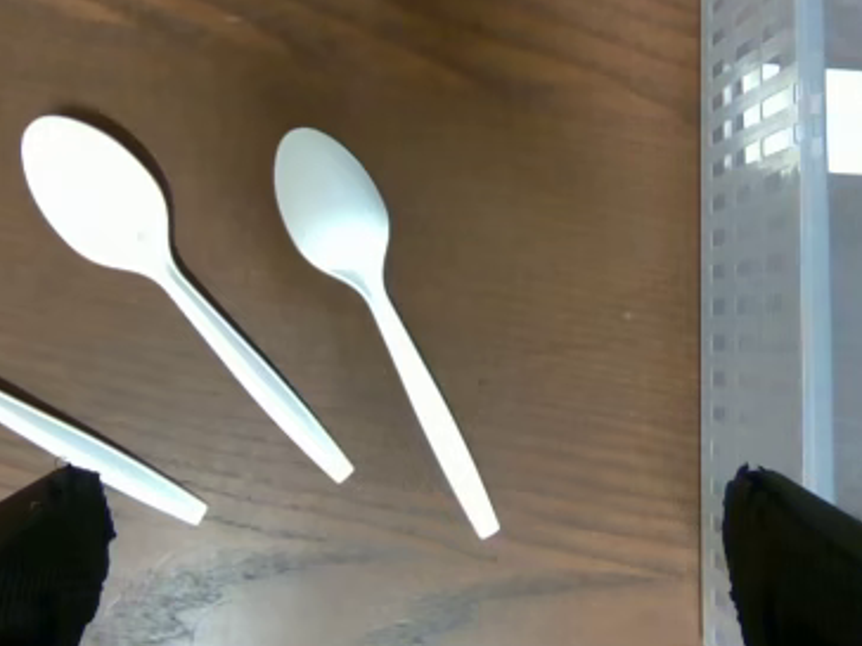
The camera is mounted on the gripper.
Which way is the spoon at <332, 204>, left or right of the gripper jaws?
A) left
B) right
A) left
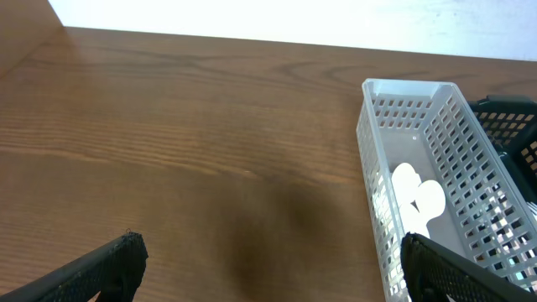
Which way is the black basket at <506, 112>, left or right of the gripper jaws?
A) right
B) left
A) right
